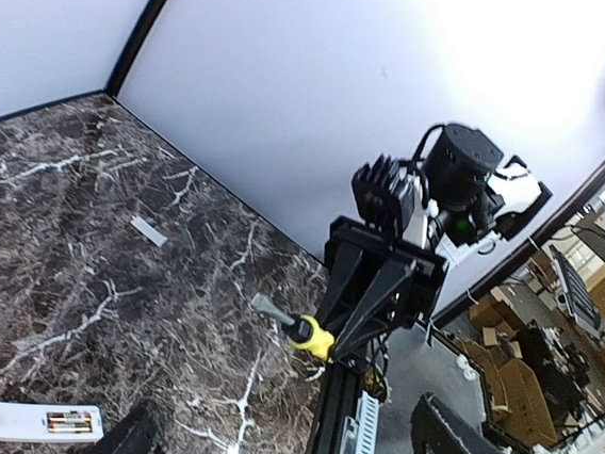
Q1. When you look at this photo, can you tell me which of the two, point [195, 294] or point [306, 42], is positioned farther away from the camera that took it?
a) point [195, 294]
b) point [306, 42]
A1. b) point [306, 42]

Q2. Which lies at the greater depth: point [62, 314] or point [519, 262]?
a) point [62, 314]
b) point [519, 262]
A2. b) point [519, 262]

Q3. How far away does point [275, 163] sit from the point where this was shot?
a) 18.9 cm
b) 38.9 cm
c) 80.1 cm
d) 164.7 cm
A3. c) 80.1 cm

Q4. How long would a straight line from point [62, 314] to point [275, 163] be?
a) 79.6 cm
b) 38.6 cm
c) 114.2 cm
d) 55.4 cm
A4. d) 55.4 cm

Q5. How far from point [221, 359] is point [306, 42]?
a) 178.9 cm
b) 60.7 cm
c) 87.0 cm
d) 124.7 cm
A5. b) 60.7 cm

